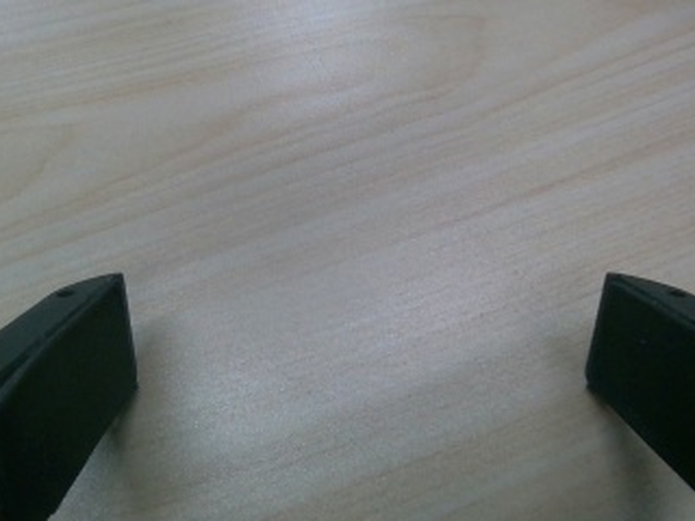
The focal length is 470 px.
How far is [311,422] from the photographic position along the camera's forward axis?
99mm

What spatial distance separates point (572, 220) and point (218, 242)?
0.090 m

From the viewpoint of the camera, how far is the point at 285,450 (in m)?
0.096

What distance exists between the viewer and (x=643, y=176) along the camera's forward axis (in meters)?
0.133

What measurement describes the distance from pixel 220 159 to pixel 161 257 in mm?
32

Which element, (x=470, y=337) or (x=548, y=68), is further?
(x=548, y=68)

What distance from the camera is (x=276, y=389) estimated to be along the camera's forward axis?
0.330 feet

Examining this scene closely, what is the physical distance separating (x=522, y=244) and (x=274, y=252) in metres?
0.062

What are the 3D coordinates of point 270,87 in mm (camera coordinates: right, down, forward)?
(-23, -51, 138)

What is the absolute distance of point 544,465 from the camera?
0.099 m

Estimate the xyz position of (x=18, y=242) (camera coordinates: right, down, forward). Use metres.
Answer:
(-0.082, -0.005, 0.111)

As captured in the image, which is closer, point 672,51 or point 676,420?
point 676,420

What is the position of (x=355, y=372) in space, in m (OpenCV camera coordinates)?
(0.001, 0.025, 0.104)

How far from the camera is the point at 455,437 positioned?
100 millimetres

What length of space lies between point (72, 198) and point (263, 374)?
0.226ft

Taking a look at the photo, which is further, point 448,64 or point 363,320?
point 448,64

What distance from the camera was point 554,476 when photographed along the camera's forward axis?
98 millimetres

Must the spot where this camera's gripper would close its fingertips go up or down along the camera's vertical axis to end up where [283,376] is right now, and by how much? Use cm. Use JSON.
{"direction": "down", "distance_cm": 1.8}

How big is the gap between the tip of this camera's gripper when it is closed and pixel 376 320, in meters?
0.009

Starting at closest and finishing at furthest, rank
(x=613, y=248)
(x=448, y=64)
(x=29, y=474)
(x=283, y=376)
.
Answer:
(x=29, y=474)
(x=283, y=376)
(x=613, y=248)
(x=448, y=64)

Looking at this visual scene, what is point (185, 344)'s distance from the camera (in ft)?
0.339

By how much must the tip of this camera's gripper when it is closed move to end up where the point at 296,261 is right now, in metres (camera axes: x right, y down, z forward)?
(-0.014, -0.007, 0.000)

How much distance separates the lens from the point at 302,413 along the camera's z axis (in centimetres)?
9.9

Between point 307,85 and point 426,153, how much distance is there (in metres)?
0.041

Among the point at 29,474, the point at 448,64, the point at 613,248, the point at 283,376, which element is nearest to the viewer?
the point at 29,474

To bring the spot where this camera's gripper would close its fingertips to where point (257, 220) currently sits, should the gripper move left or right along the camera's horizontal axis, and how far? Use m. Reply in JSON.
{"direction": "left", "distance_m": 0.024}

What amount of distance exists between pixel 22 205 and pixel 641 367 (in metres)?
0.139
